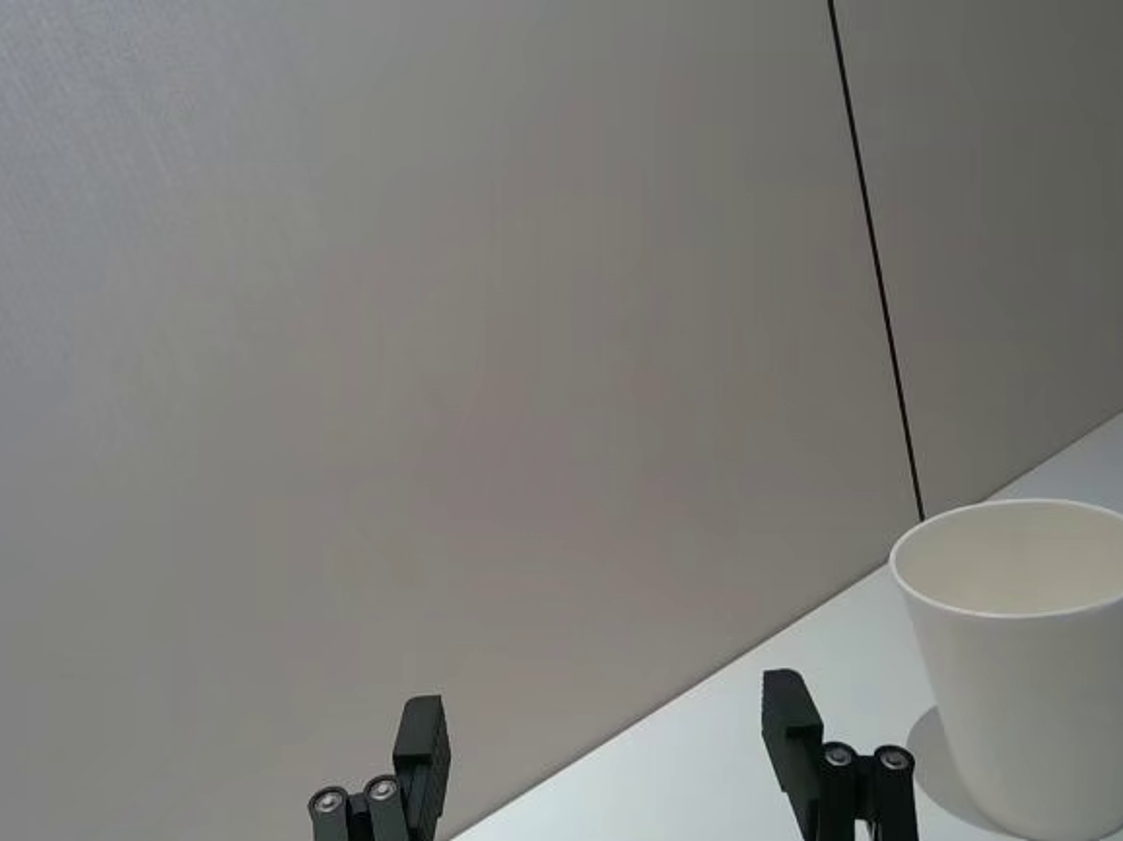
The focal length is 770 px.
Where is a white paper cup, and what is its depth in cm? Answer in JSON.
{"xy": [1028, 663], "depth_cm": 25.1}
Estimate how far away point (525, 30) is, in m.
0.356
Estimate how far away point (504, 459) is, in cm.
38.0
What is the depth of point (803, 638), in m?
0.466
